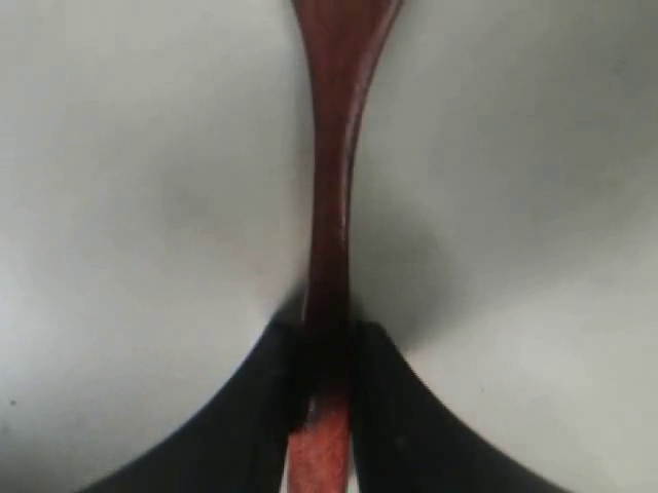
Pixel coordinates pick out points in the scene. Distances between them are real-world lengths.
The spot at pixel (x=196, y=354) and the spot at pixel (x=86, y=383): distance? -> 2.5 cm.
The spot at pixel (x=614, y=430) and the spot at pixel (x=560, y=365): distance? -> 3.4 cm.
The spot at pixel (x=78, y=19) and the spot at pixel (x=122, y=237): distance? -> 4.3 cm.
